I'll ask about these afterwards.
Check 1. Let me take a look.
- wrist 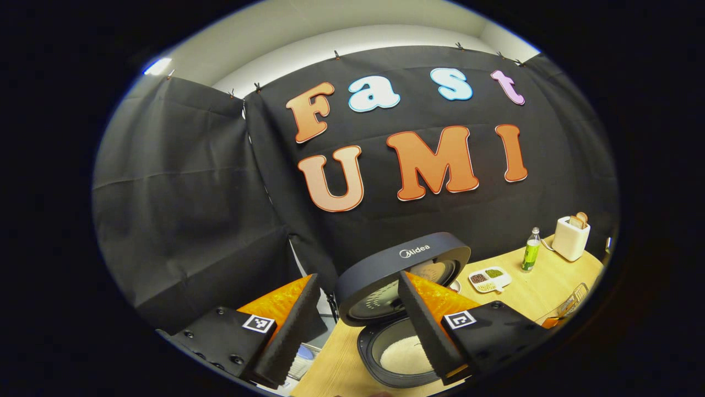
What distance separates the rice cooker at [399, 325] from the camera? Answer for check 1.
roughly 270 millimeters
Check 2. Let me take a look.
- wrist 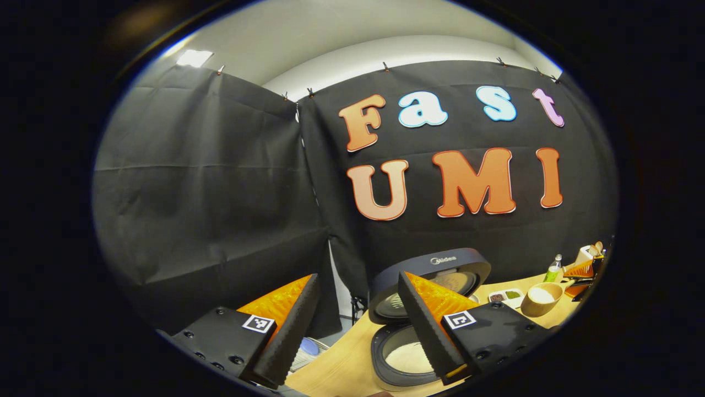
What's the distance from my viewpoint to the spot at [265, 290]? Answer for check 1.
roughly 658 millimeters
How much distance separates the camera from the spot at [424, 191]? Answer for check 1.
roughly 677 millimeters
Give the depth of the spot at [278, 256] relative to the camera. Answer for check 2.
roughly 717 millimeters
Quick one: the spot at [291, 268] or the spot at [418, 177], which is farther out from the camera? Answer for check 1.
the spot at [291, 268]
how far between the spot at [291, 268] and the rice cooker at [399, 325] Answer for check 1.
roughly 823 millimeters
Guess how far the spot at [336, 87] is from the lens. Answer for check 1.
roughly 728 millimeters
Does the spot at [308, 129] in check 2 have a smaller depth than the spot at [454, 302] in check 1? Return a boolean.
false
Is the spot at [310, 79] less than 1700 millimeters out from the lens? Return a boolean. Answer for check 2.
true
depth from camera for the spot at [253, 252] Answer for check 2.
roughly 603 millimeters
